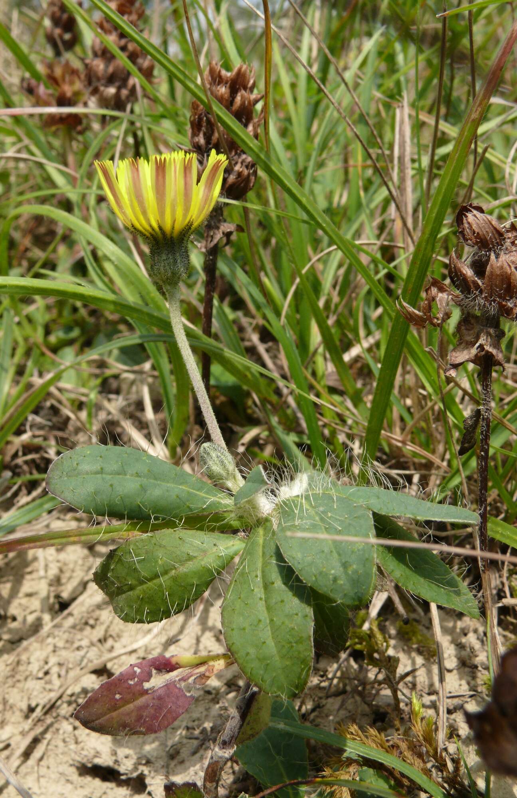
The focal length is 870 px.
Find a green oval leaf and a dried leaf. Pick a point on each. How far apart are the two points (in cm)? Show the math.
Green oval leaf: at (129, 486), depth ≈ 15.0 cm
Dried leaf: at (148, 694), depth ≈ 15.0 cm
Gap across the image ≈ 3.6 cm
Depth gap = 15.0 − 15.0 = 0.0 cm
Distance = √(gap across the image² + depth gap²) = √(3.6² + 0.0²) = 3.6 cm
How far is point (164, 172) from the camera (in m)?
0.15
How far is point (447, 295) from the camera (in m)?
0.15
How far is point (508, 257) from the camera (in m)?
0.14
